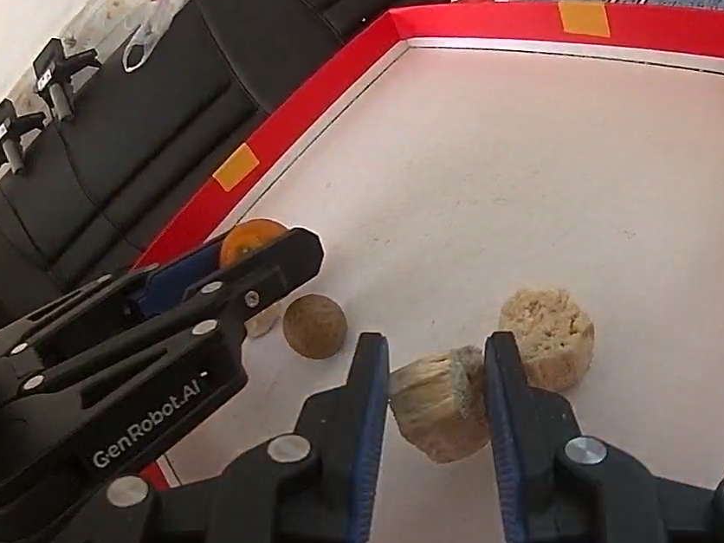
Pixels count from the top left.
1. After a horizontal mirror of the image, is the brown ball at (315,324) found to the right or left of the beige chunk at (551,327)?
right
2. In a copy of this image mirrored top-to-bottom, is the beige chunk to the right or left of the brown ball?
right
